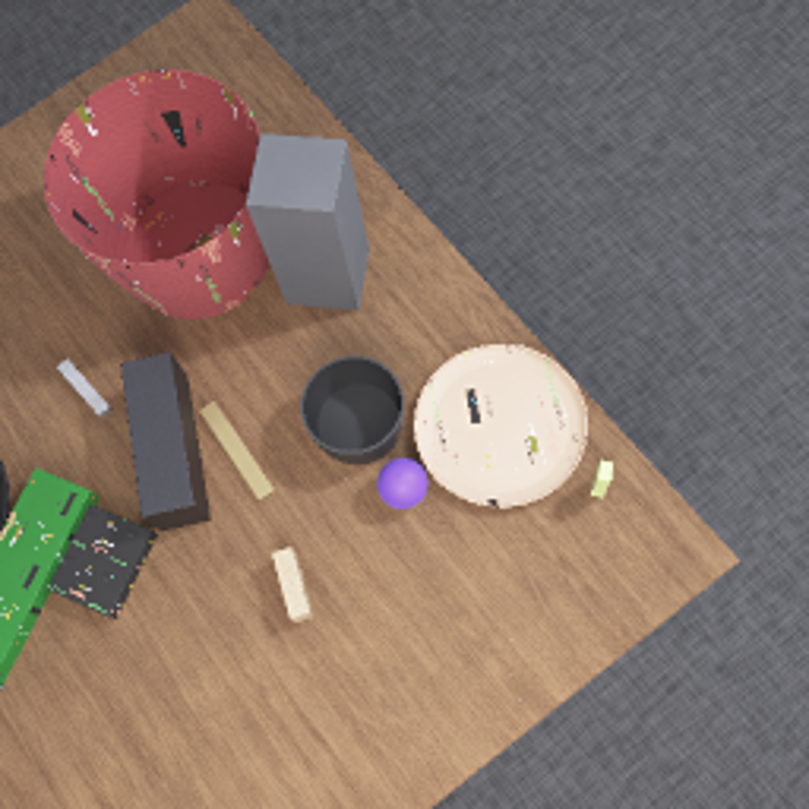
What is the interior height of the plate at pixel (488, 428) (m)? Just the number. 0.013
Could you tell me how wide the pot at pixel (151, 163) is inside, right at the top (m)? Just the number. 0.243
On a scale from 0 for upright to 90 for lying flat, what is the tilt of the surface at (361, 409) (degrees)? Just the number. 90
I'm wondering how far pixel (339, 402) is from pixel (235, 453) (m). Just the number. 0.138
